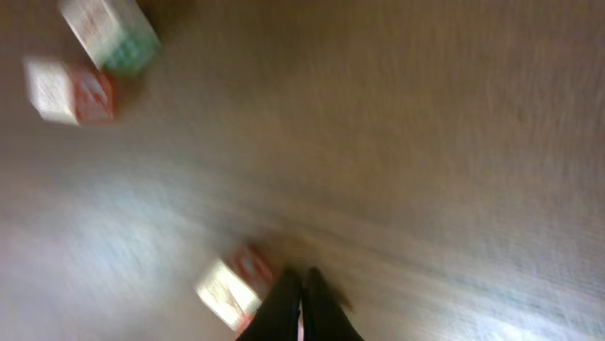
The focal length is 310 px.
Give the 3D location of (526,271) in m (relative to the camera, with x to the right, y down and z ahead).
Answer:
(0.119, 0.053, 0.159)

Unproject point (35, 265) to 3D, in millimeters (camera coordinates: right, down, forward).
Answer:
(-231, 84, 266)

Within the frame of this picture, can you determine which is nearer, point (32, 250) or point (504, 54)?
point (504, 54)

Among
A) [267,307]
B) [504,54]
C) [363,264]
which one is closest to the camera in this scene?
[267,307]

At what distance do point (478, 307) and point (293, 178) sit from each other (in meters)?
0.126

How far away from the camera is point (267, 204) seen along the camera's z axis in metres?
0.194

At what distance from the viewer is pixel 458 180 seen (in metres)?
0.161

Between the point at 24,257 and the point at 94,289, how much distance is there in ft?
0.257

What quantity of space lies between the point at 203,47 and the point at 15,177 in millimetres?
207

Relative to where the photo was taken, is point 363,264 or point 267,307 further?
point 363,264

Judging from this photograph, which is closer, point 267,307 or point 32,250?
point 267,307

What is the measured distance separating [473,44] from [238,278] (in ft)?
0.581

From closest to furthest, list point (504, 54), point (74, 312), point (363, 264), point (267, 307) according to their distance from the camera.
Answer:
point (267, 307) < point (504, 54) < point (363, 264) < point (74, 312)

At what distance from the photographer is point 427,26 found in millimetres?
153

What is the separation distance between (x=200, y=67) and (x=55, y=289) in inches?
9.32

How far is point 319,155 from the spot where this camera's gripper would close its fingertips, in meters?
0.096

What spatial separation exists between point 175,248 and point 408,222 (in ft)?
0.526

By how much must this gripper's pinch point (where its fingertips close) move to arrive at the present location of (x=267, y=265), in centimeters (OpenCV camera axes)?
(-2.0, 2.7, 10.3)

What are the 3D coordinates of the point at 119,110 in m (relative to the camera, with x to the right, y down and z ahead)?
(-0.126, -0.041, 0.214)

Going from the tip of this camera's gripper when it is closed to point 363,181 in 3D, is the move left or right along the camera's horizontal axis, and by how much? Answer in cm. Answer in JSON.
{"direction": "right", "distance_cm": 3.6}

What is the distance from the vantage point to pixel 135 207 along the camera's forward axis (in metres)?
0.223

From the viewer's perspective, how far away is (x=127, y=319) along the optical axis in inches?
9.67

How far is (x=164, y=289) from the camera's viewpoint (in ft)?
0.751

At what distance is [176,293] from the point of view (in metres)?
0.227

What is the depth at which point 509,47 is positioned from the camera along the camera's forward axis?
14.5 centimetres

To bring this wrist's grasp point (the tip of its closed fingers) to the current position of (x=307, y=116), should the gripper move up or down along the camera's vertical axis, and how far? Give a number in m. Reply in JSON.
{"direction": "up", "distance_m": 0.066}

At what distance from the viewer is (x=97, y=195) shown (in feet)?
0.760
